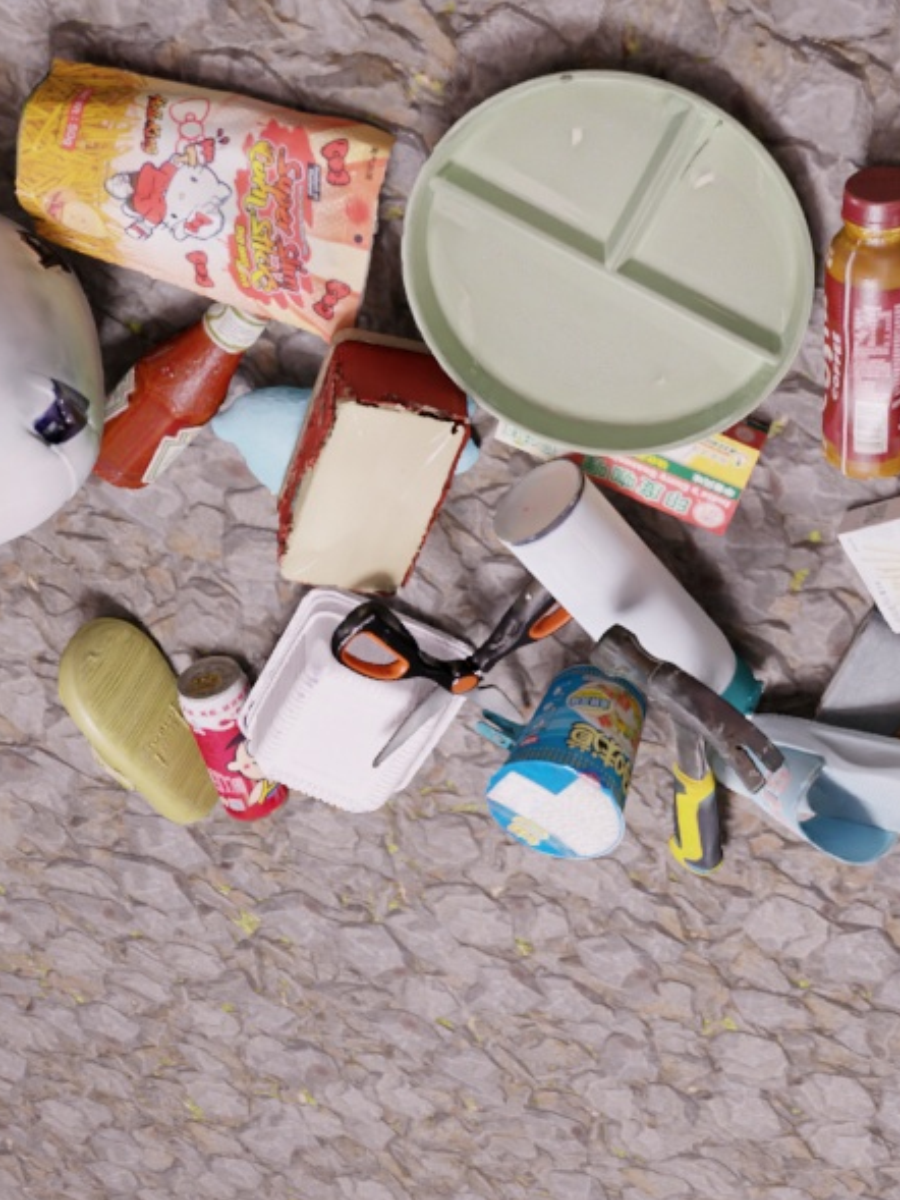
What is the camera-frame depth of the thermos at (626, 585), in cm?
119.5
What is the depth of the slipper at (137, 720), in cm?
143.6
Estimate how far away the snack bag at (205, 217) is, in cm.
108.1
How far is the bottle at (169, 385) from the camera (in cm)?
118.8
